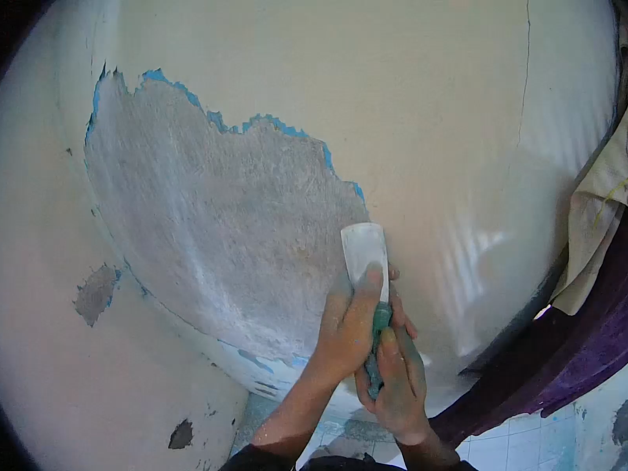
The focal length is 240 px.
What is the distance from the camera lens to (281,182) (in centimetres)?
22.6

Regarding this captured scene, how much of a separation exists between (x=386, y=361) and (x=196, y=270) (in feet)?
1.148

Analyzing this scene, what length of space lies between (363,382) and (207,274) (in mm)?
308

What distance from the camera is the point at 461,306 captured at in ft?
0.863

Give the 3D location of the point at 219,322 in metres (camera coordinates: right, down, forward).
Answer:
(-0.233, 0.208, 0.529)

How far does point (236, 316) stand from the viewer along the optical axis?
465 millimetres

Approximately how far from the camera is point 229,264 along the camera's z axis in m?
0.345

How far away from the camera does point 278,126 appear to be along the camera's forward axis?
0.191 metres

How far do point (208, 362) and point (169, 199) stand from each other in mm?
900

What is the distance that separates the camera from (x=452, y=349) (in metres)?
0.338

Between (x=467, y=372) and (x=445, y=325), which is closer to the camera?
(x=445, y=325)

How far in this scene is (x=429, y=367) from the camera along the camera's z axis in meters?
0.395

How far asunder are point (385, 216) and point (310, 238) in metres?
0.086

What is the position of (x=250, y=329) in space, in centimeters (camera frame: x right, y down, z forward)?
(-14.4, 20.6, 49.3)

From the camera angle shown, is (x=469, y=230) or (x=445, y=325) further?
(x=445, y=325)

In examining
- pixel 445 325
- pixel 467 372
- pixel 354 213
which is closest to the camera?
pixel 354 213

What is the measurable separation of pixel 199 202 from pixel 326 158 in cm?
17.6

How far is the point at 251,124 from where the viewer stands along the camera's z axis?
0.195 metres

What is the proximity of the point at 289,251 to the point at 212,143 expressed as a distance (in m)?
0.150

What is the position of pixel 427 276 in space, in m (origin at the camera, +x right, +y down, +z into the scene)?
(0.124, 0.045, 0.242)

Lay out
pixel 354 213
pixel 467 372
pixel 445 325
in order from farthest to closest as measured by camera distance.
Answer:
pixel 467 372
pixel 445 325
pixel 354 213

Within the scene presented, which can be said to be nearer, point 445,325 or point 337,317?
point 337,317

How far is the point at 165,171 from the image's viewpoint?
26.0cm
